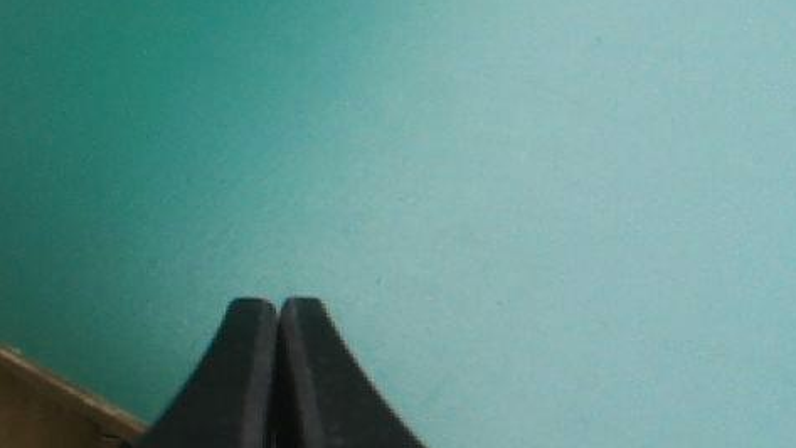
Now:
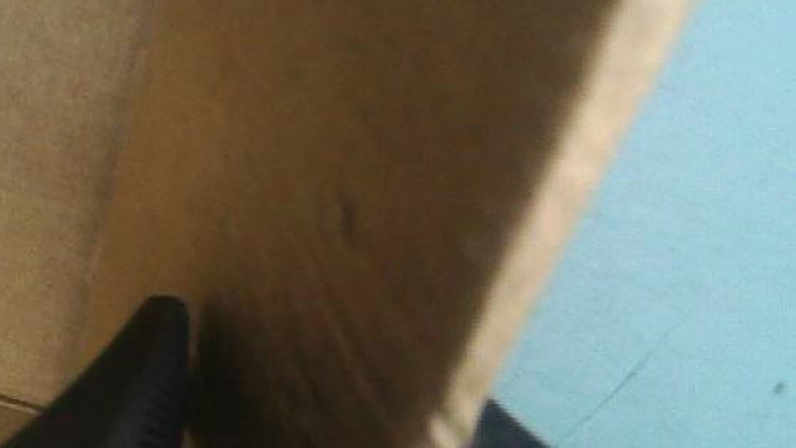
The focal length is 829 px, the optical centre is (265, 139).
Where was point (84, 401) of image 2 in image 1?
on the gripper
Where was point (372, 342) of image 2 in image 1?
on the gripper
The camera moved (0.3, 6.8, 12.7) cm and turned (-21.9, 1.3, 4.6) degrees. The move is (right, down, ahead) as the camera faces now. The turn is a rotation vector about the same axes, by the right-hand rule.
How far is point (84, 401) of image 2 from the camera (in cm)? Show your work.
Same point in image 1: it moves with the camera, so can't triangulate
Estimated depth ≈ 8.8 cm
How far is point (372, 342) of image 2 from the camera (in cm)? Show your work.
Same point in image 1: it moves with the camera, so can't triangulate
Estimated depth ≈ 9.2 cm
